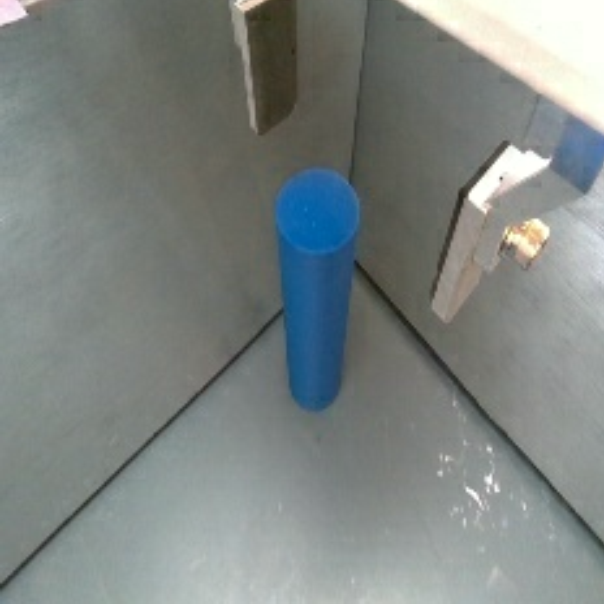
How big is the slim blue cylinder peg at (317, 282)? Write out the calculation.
Actual span ≈ 14.8 cm
Edges: (317, 170), (317, 410)
Apparent span = 410 − 170 = 240 px
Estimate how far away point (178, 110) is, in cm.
27.8
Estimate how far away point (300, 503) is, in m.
0.278
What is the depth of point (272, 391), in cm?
31.2
